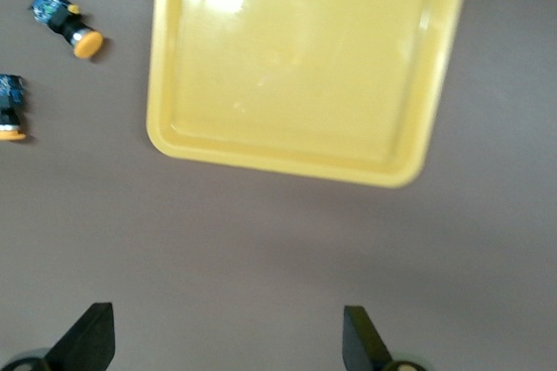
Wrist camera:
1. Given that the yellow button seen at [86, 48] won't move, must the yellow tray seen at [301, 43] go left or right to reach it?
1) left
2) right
1)
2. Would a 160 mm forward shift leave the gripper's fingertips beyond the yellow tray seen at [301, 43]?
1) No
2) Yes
1)
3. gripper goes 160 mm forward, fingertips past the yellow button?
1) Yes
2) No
2)
